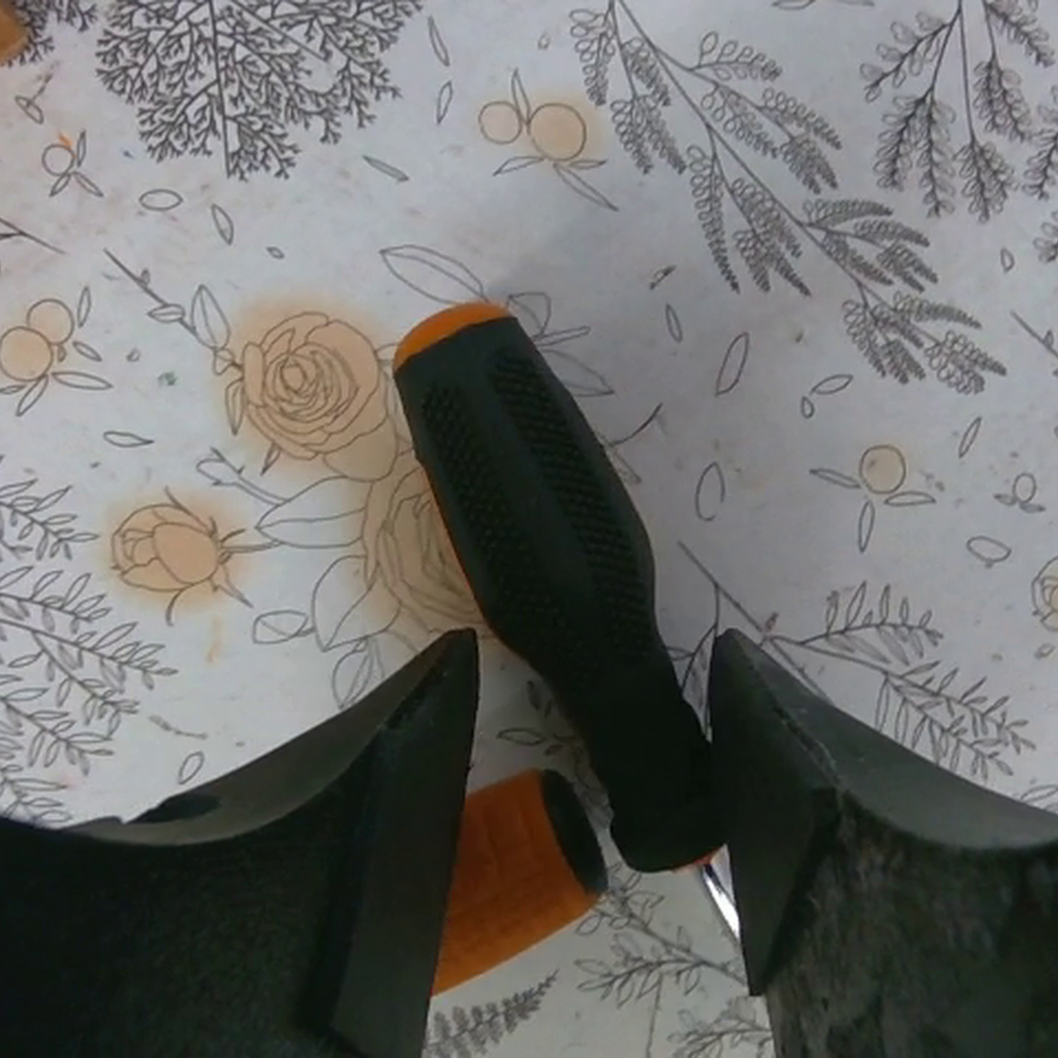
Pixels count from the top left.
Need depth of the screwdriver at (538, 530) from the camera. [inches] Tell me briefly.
The screwdriver at (538, 530) sits 5.2 inches from the camera.

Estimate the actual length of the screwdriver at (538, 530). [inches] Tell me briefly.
The overall length of the screwdriver at (538, 530) works out to 3.8 inches.

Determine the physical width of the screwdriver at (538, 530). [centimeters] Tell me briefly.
To grasp the screwdriver at (538, 530), the gripper must open about 2.9 centimeters.

